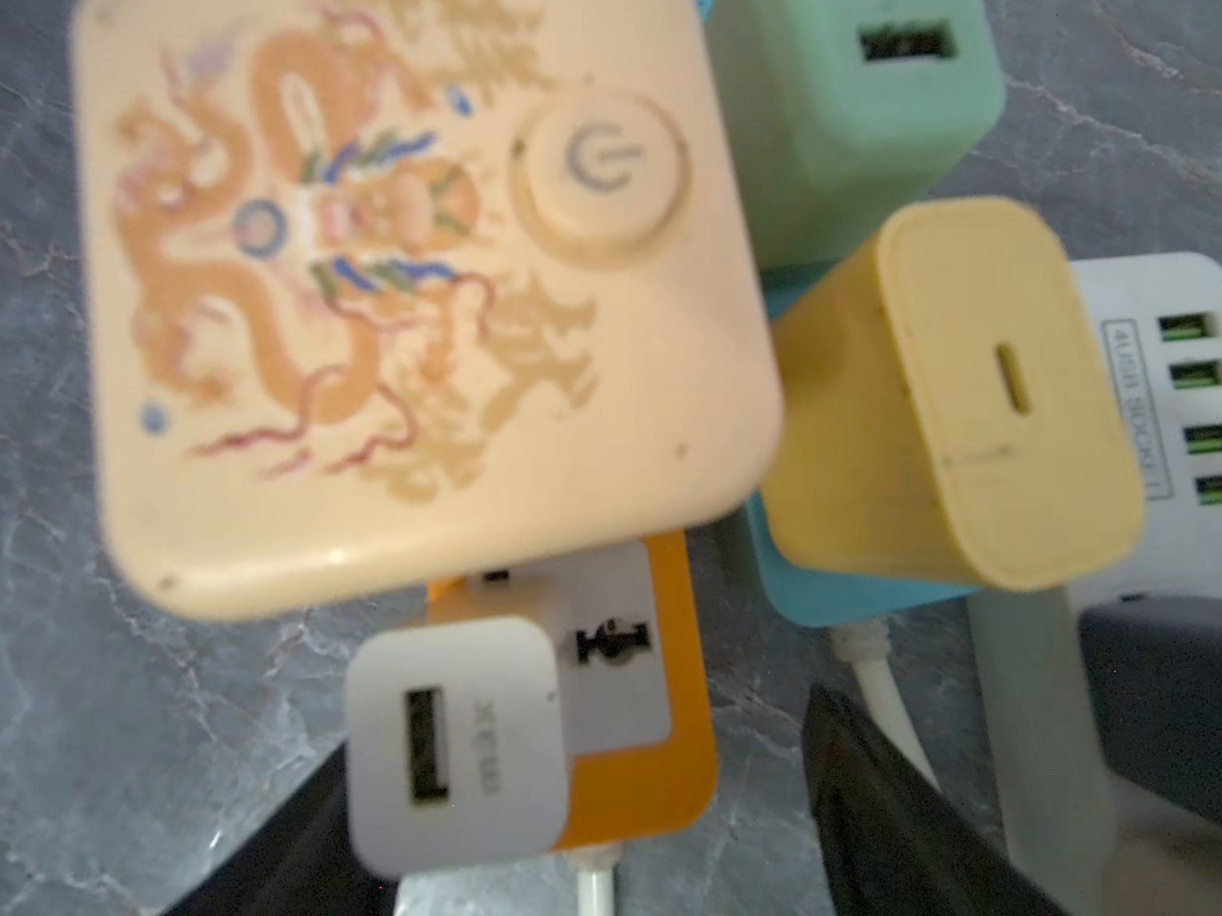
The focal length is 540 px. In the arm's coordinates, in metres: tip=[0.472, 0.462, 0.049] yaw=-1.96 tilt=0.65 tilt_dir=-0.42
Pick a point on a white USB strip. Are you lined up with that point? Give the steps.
White USB strip: at (1185, 422)
Where the gripper would land, going straight down: (611, 733)
Offset right in the picture ≈ 0.112 m
Offset up in the picture ≈ 0.054 m
Picture right, in the arm's axes = (cos(yaw), sin(yaw)) = (cos(-1.96), sin(-1.96)) = (-0.379, -0.925)
Picture up, in the arm's axes = (-sin(yaw), cos(yaw)) = (0.925, -0.379)
Move = offset right × picture right + offset up × picture up = 0.112 × (-0.379, -0.925) + 0.054 × (0.925, -0.379) = (0.008, -0.124) m
Target = tip + move = (0.472, 0.462) + (0.008, -0.124) = (0.480, 0.338) m
Length of the move = √(0.008² + (-0.124)²) = 0.124 m
Lined up (within 0.02 m)? 0.124 ≥ 0.02, so no
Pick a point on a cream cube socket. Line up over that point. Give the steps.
Cream cube socket: at (413, 290)
Where the gripper would land, going straight down: (611, 733)
Offset right in the picture ≈ -0.020 m
Offset up in the picture ≈ 0.051 m
Picture right, in the arm's axes = (cos(yaw), sin(yaw)) = (cos(-1.96), sin(-1.96)) = (-0.379, -0.925)
Picture up, in the arm's axes = (-sin(yaw), cos(yaw)) = (0.925, -0.379)
Move = offset right × picture right + offset up × picture up = -0.020 × (-0.379, -0.925) + 0.051 × (0.925, -0.379) = (0.055, -0.001) m
Target = tip + move = (0.472, 0.462) + (0.055, -0.001) = (0.527, 0.461) m
Length of the move = √(0.055² + (-0.001)²) = 0.055 m
Lined up already (within 0.02 m)? 0.055 ≥ 0.02, so no
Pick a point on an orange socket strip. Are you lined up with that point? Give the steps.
Orange socket strip: at (669, 770)
Where the gripper would land, going straight down: (611, 733)
Offset right in the picture ≈ 0.009 m
Offset up in the picture ≈ -0.004 m
Picture right, in the arm's axes = (cos(yaw), sin(yaw)) = (cos(-1.96), sin(-1.96)) = (-0.379, -0.925)
Picture up, in the arm's axes = (-sin(yaw), cos(yaw)) = (0.925, -0.379)
Move = offset right × picture right + offset up × picture up = 0.009 × (-0.379, -0.925) + (-0.004) × (0.925, -0.379) = (-0.007, -0.007) m
Target = tip + move = (0.472, 0.462) + (-0.007, -0.007) = (0.465, 0.455) m
Length of the move = √((-0.007)² + (-0.007)²) = 0.010 m
Lined up (within 0.02 m)? 0.010 < 0.02, so yes
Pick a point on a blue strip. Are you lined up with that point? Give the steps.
Blue strip: at (805, 590)
Where the gripper would land, going straight down: (611, 733)
Offset right in the picture ≈ 0.035 m
Offset up in the picture ≈ 0.023 m
Picture right, in the arm's axes = (cos(yaw), sin(yaw)) = (cos(-1.96), sin(-1.96)) = (-0.379, -0.925)
Picture up, in the arm's axes = (-sin(yaw), cos(yaw)) = (0.925, -0.379)
Move = offset right × picture right + offset up × picture up = 0.035 × (-0.379, -0.925) + 0.023 × (0.925, -0.379) = (0.008, -0.041) m
Target = tip + move = (0.472, 0.462) + (0.008, -0.041) = (0.480, 0.421) m
Length of the move = √(0.008² + (-0.041)²) = 0.042 m
Lined up (within 0.02 m)? 0.042 ≥ 0.02, so no
